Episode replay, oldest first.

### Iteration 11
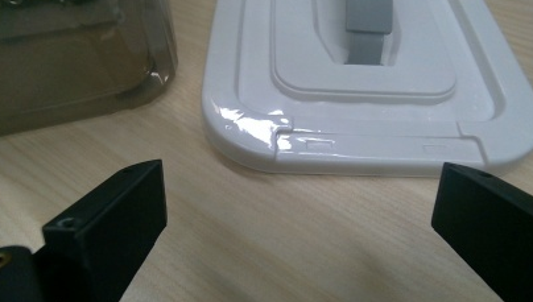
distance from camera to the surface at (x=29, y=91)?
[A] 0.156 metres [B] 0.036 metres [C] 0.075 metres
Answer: A
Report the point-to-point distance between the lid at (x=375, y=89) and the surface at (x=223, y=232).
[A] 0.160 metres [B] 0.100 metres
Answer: B

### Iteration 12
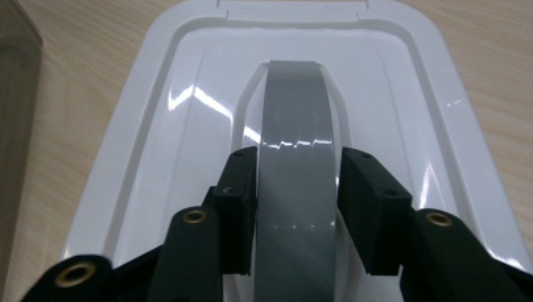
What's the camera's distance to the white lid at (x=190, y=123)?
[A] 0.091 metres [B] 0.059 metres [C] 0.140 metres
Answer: C
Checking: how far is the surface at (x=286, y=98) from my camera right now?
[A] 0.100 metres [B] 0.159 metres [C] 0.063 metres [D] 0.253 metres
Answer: A
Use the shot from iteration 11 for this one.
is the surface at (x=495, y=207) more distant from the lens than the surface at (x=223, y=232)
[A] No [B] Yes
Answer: A

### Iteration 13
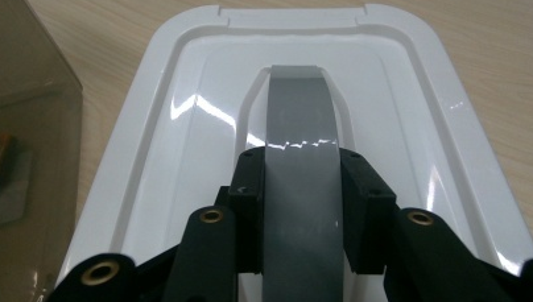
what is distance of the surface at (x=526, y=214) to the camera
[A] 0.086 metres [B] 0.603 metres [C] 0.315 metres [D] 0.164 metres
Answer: D
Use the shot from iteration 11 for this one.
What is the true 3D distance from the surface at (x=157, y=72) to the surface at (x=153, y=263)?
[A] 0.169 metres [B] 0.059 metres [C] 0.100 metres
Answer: C

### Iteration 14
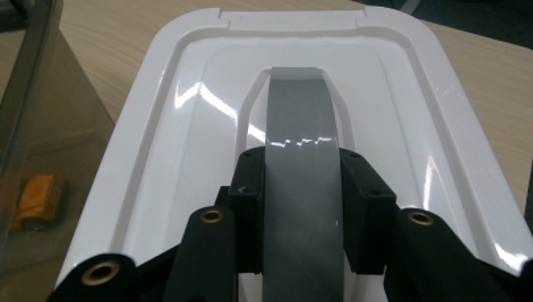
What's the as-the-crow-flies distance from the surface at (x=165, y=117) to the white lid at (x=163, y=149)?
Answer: 0.022 metres.
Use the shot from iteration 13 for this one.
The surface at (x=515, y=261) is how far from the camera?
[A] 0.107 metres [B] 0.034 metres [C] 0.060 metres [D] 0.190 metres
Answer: A
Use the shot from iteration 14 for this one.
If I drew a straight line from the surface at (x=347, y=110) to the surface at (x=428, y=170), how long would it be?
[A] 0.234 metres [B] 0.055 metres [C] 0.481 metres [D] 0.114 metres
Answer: B
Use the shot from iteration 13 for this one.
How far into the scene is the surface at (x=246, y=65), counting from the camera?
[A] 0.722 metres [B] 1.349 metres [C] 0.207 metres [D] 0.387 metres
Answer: C
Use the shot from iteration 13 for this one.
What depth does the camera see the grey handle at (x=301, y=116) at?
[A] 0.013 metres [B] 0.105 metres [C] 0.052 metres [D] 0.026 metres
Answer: B
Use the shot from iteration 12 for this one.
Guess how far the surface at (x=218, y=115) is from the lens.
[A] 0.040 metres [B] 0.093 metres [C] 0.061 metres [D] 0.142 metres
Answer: D
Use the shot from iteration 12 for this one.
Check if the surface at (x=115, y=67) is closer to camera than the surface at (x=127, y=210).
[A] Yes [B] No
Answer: B
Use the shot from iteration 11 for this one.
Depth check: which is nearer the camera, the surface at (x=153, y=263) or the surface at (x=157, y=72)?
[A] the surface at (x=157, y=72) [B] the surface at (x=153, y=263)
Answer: B
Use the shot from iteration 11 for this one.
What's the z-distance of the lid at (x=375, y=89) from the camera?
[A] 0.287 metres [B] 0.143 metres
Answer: B
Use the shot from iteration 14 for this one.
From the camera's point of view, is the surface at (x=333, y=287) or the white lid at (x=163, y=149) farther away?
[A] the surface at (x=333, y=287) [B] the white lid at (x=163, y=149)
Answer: B
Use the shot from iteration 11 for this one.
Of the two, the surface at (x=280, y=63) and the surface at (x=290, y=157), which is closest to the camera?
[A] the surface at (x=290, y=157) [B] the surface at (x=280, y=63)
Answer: A
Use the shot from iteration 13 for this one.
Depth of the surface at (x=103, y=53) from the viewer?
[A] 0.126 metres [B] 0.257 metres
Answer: B
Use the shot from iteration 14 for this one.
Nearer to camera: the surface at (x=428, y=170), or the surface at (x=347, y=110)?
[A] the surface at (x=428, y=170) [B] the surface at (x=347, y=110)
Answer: A
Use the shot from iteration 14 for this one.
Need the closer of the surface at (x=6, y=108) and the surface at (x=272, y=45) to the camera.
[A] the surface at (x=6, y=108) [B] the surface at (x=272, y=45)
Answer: A
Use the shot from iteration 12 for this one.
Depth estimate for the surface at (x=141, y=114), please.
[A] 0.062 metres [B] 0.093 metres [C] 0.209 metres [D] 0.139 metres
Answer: D
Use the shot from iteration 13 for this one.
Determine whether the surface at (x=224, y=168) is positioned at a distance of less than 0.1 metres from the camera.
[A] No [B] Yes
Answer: A
